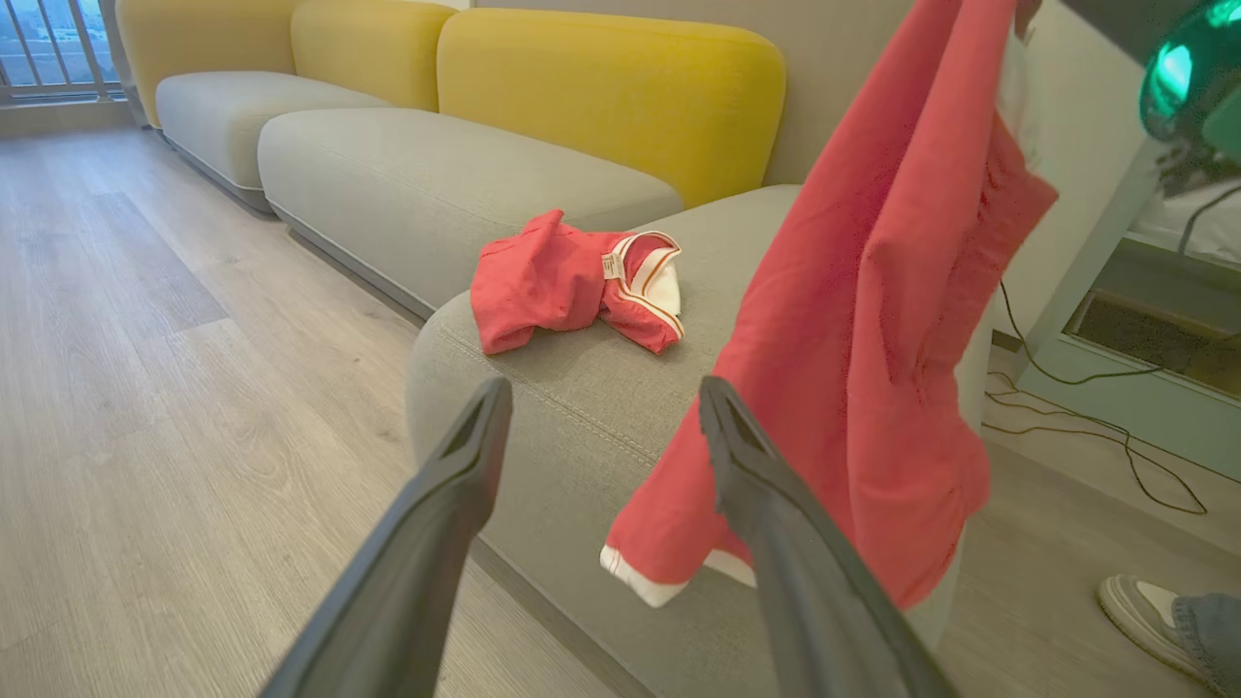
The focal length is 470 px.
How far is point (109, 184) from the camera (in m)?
1.682
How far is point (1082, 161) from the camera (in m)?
1.089
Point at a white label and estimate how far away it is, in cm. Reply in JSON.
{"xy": [614, 269], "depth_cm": 46.2}
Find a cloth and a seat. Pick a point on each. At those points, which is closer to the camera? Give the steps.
Cloth: pixel (562, 274), depth ≈ 43.6 cm
Seat: pixel (402, 185), depth ≈ 94.9 cm
Compare the depths: 43.6 < 94.9
Answer: cloth
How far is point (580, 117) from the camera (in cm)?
129.4
